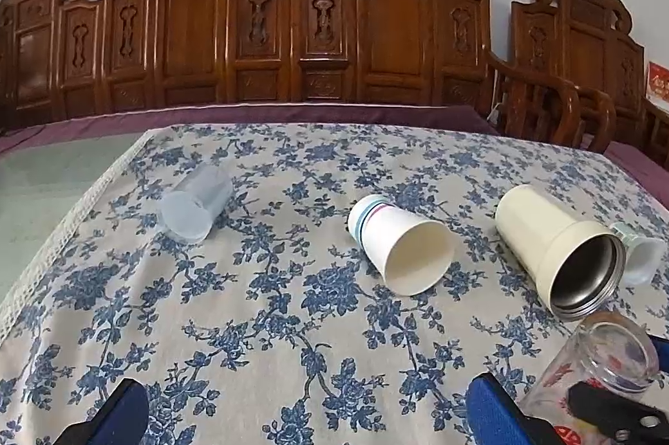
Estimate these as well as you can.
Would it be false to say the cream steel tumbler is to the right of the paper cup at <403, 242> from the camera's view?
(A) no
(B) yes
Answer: A
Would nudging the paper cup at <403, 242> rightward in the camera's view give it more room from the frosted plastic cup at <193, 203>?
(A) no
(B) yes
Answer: B
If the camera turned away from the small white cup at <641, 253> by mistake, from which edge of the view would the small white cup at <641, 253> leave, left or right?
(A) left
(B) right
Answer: B
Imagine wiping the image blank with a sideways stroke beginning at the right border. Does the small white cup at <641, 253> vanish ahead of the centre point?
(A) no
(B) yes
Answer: B
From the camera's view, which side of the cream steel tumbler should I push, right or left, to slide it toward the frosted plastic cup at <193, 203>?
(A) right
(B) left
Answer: A
